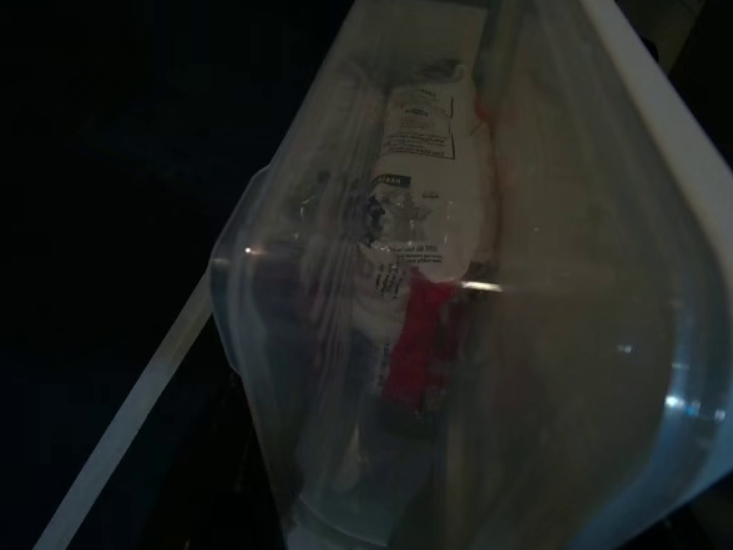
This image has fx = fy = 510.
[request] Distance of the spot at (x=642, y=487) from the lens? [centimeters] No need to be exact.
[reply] 9
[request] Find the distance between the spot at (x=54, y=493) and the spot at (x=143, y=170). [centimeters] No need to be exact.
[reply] 38
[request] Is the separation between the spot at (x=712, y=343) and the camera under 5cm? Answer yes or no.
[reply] No
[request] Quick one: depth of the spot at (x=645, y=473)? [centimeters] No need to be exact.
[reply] 9
